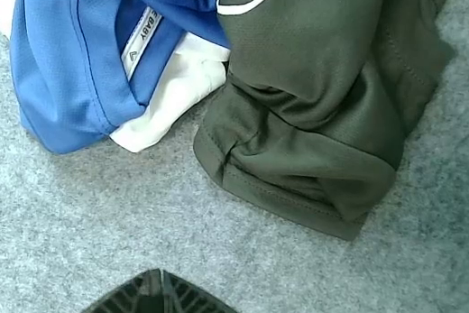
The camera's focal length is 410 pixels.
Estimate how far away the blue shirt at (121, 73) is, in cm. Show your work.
Physical size: about 12.2 cm
Endpoints: (12, 73), (225, 73)
Size in pixels = 225 - 12 = 213 px
Distance from the camera = focal length * physical size / size in pixels = 410 * 12.2 / 213 = 23.5 cm
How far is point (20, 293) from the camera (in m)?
0.282
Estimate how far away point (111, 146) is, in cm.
26.6
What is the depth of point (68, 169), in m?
0.273
